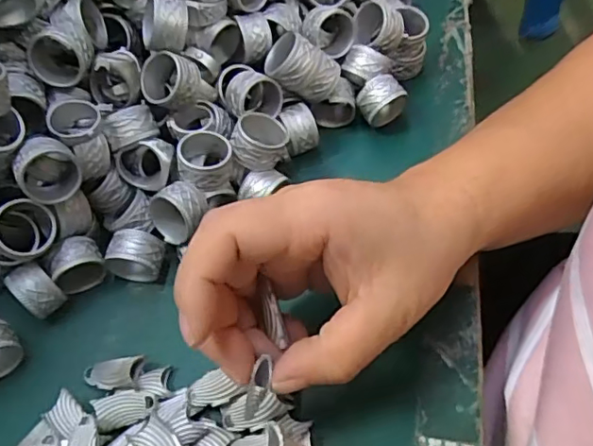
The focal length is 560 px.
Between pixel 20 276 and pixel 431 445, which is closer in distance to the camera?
pixel 431 445

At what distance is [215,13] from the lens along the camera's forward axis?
29.4 cm

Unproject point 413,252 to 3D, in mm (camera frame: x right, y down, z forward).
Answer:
(44, 11, 209)

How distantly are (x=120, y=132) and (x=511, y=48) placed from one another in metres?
1.193

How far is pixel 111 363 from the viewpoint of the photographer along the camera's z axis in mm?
264

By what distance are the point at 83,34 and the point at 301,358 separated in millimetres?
191

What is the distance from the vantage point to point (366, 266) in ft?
0.668

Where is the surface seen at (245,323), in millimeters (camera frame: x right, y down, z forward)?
(-21, 40, 223)

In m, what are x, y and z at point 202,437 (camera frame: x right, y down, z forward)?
(-0.041, 0.093, 0.243)

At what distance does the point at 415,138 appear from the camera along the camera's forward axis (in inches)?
13.05

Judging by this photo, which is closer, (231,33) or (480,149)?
(480,149)

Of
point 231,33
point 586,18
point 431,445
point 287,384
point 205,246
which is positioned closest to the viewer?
point 205,246

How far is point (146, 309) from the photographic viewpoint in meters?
0.286

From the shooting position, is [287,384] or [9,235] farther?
[9,235]

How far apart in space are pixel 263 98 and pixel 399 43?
86 mm

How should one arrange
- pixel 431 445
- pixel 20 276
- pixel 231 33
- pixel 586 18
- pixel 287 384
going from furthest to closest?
pixel 586 18 → pixel 231 33 → pixel 20 276 → pixel 431 445 → pixel 287 384

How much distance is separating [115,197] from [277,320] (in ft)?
0.404

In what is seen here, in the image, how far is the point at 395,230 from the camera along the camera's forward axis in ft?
0.680

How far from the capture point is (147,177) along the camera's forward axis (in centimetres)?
29.9

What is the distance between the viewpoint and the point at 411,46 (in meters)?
0.330

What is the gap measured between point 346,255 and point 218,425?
10.5cm

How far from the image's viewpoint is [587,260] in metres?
0.215

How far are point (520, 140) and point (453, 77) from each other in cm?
10.2
